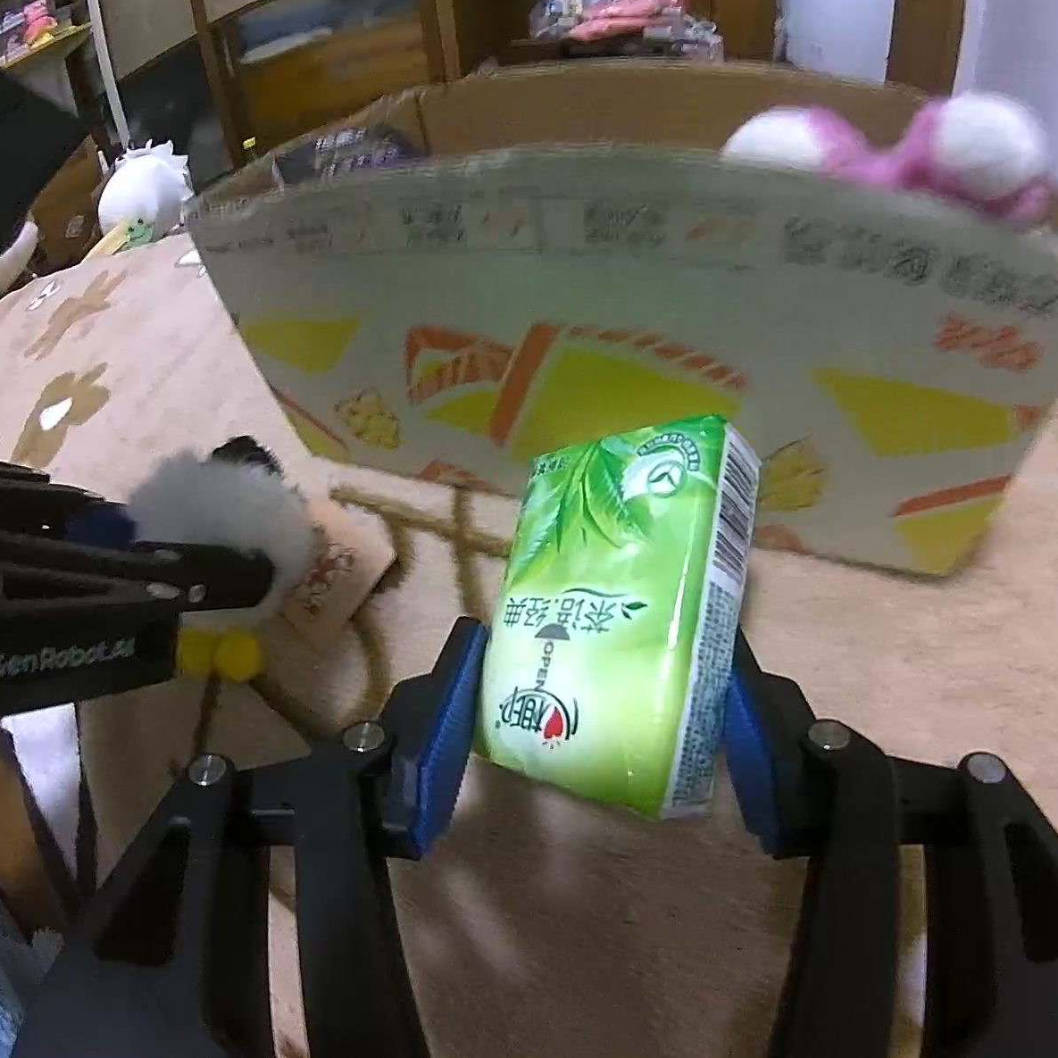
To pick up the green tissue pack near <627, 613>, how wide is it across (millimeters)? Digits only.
48
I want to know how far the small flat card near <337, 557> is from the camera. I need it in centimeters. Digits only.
16.9
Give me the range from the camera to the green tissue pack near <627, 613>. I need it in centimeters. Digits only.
9.4
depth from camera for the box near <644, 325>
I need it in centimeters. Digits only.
11.1
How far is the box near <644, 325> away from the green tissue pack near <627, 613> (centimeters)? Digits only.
5.8
